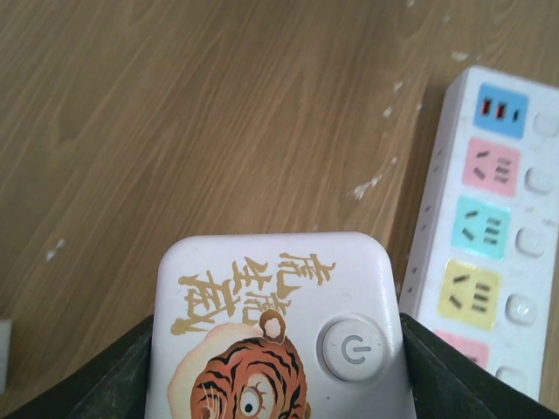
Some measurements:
For this image, determine the depth of the power button at (x=351, y=346). (in mm)
=> The power button at (x=351, y=346) sits about 73 mm away.
For this image, determine the depth of the socket at (x=489, y=227). (in mm)
=> The socket at (x=489, y=227) sits about 210 mm away.
For this image, determine the depth of point (x=291, y=291). (in mm)
=> Point (x=291, y=291) sits about 77 mm away.
For this image, determine the depth of point (x=431, y=100). (in mm)
=> Point (x=431, y=100) sits about 262 mm away.
